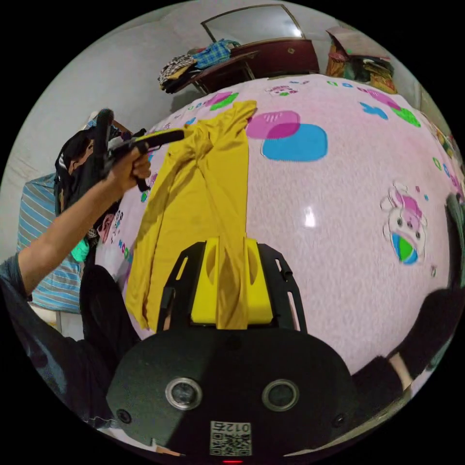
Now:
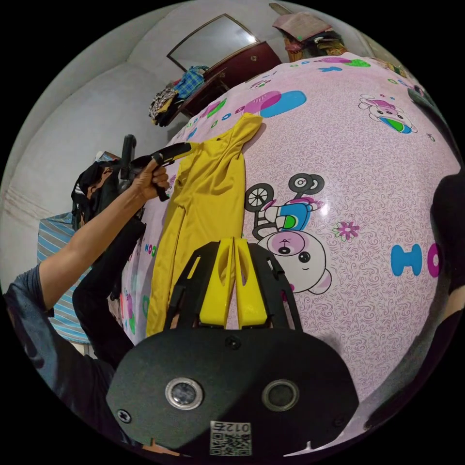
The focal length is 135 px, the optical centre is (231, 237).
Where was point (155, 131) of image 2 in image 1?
[160, 95]
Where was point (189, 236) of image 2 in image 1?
[157, 269]
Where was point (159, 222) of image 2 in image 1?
[134, 224]
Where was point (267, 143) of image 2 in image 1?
[252, 204]
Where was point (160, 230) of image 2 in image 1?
[134, 236]
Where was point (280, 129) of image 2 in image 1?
[274, 189]
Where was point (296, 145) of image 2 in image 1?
[279, 229]
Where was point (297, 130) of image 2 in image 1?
[292, 204]
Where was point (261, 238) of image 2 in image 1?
hidden
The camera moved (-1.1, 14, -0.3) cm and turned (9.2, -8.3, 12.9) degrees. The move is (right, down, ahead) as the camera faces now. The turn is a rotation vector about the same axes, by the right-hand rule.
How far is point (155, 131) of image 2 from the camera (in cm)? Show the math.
Match in image 1: (160, 95)
Lens distortion: too large to triangulate
Depth ≈ 166.3 cm
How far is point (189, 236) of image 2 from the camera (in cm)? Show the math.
Match in image 1: (157, 269)
Lens distortion: too large to triangulate
Depth ≈ 26.0 cm
